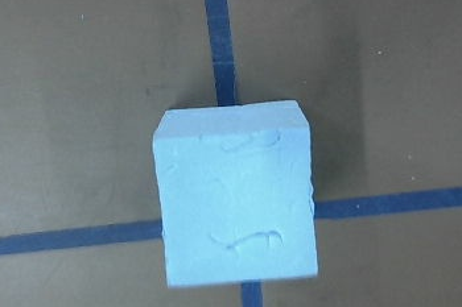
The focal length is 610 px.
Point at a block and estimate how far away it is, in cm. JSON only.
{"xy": [231, 164], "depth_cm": 23.0}
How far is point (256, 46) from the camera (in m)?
0.28
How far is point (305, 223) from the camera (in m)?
0.23
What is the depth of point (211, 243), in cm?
23.7
